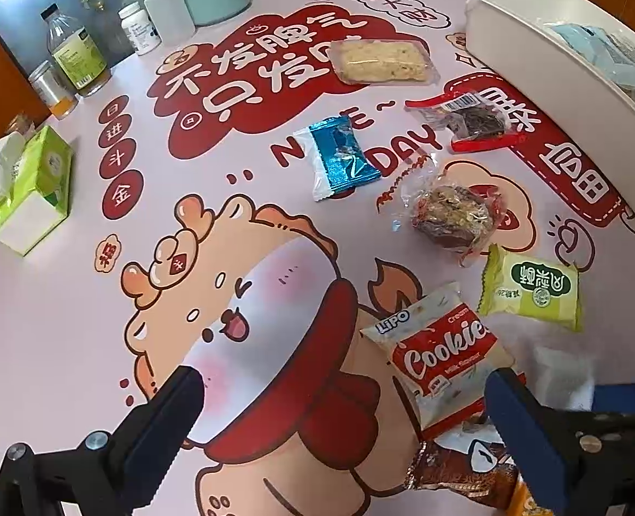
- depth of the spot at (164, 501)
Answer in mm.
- 168 mm
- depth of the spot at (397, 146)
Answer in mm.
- 264 mm
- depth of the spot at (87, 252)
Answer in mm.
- 272 mm
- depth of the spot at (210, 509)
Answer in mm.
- 164 mm
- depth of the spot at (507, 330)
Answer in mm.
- 186 mm
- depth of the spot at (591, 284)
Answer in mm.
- 186 mm
